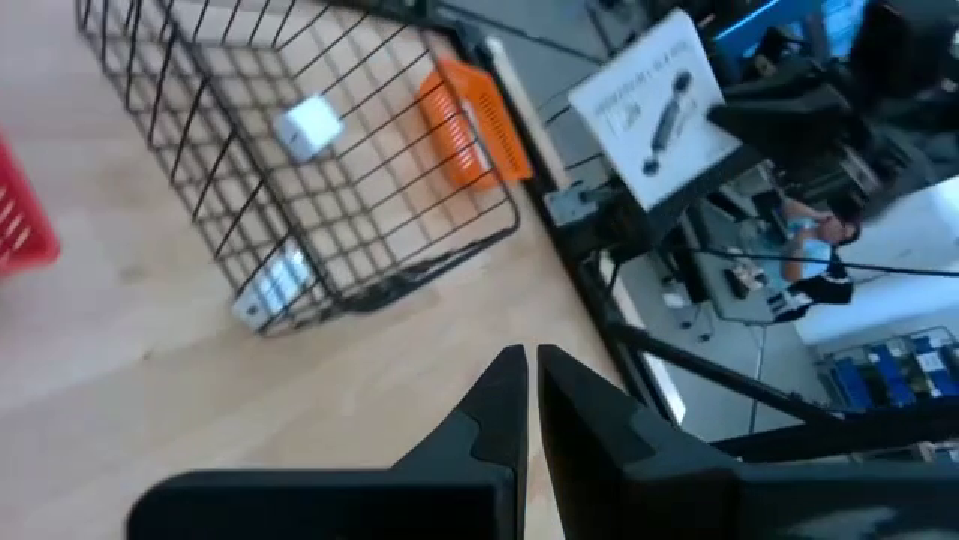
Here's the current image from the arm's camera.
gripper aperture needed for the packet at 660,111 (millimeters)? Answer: 86mm
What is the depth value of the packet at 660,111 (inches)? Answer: 12.6in
